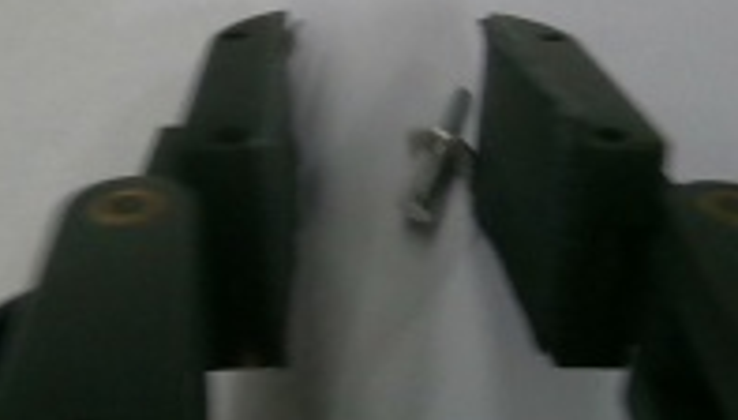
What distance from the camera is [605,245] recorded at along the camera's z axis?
3.10 inches

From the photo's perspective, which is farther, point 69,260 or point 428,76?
point 428,76

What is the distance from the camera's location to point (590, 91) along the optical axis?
8.3cm

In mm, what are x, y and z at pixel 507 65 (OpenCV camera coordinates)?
(15, -16, 90)

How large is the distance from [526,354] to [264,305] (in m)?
0.047

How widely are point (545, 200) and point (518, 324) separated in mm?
36

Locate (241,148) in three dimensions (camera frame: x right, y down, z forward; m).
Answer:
(-0.012, -0.006, 0.076)

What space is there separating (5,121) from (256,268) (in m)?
0.050

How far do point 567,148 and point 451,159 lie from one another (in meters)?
0.036

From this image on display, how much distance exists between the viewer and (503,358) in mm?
113

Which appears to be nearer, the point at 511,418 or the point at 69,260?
the point at 69,260

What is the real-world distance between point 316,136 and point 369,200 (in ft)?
0.037

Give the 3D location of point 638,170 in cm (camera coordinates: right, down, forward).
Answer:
(2.5, -0.4, 7.6)

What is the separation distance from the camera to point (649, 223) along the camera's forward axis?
7.8 centimetres

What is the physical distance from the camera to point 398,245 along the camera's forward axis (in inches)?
4.41

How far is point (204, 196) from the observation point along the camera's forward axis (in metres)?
0.076

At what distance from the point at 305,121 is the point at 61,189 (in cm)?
3.4

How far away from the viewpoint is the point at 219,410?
11.0 centimetres

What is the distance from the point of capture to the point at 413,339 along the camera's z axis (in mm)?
112

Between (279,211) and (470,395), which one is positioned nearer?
(279,211)

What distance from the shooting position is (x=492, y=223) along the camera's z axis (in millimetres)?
97
